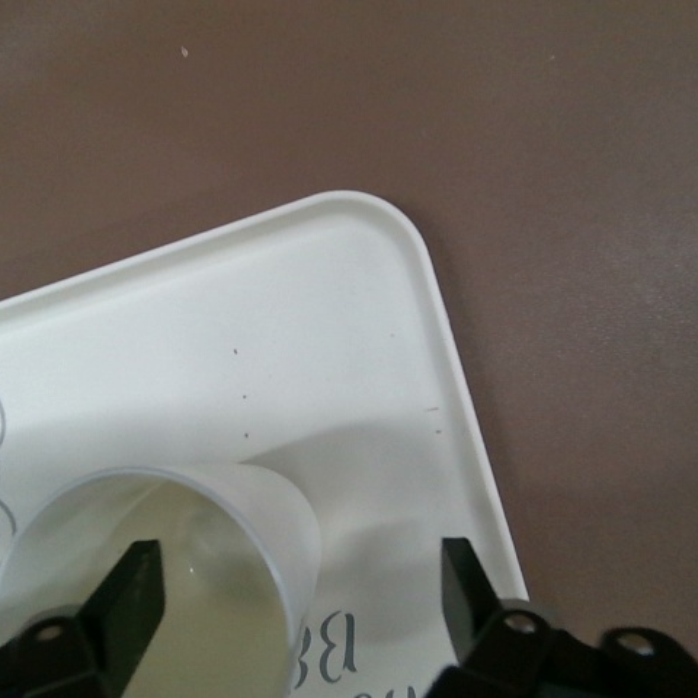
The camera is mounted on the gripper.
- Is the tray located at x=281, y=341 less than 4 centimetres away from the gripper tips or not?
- no
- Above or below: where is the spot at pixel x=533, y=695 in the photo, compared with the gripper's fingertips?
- below
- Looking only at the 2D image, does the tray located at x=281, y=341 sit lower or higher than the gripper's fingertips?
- higher
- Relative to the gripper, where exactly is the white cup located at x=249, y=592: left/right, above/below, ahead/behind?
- 2.2 centimetres to the left; 3.4 centimetres down; 4.0 centimetres forward
